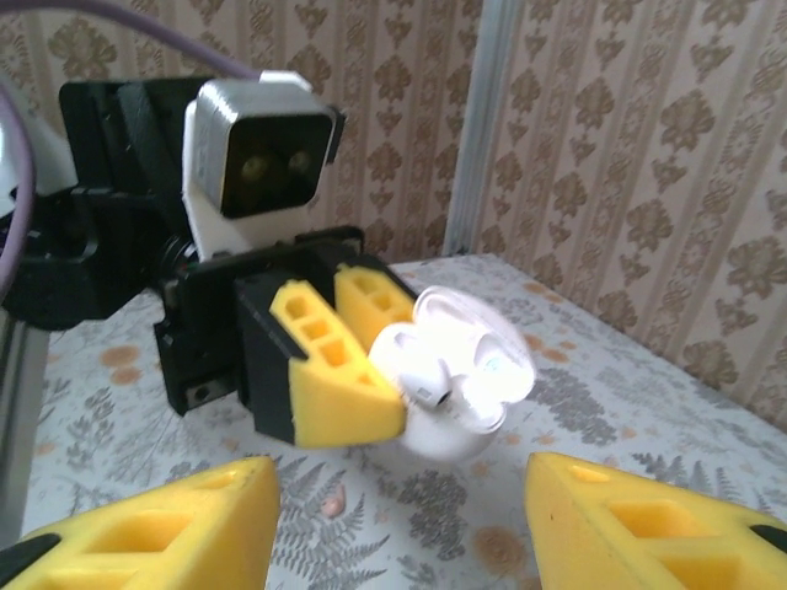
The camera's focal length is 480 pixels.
[request] State the gripper-frame displacement from the fingertips to the tiny pale pinkish bud @ x=335, y=503. In inches, please.
[reply] Left: 2.0 inches, down: 9.6 inches and forward: 8.2 inches.
[request] How far does the case @ x=474, y=382 sit from the gripper fingertips? In inches, please.
[reply] 2.5 inches.
